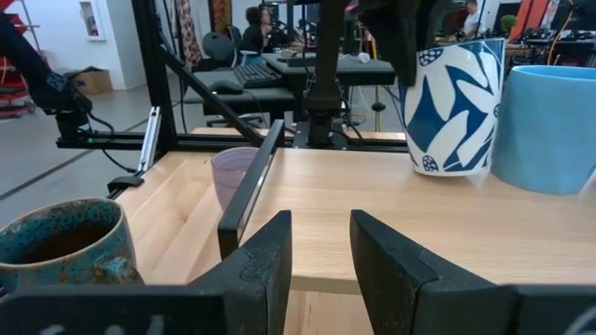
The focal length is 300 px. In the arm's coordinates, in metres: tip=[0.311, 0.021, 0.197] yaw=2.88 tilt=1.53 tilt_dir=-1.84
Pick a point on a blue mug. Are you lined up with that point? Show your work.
Blue mug: at (549, 126)
Where the gripper would land if lowered straight down: below the picture
Error right in the picture ~ 0.198 m
Error up in the picture ~ 0.143 m
Picture right, in the arm's axes = (cos(yaw), sin(yaw)) = (cos(2.88), sin(2.88)) = (-0.966, 0.259)
Picture up, in the arm's axes = (-sin(yaw), cos(yaw)) = (-0.259, -0.966)
Move = error right * picture right + error up * picture up = 0.198 * (-0.966, 0.259) + 0.143 * (-0.259, -0.966) = (-0.228, -0.087) m
Target = tip + move = (0.311, 0.021) + (-0.228, -0.087) = (0.083, -0.066) m
Length of the move = sqrt((-0.228)**2 + (-0.087)**2) = 0.244 m
Lined up (within 0.02 m)? 0.244 >= 0.02, so no
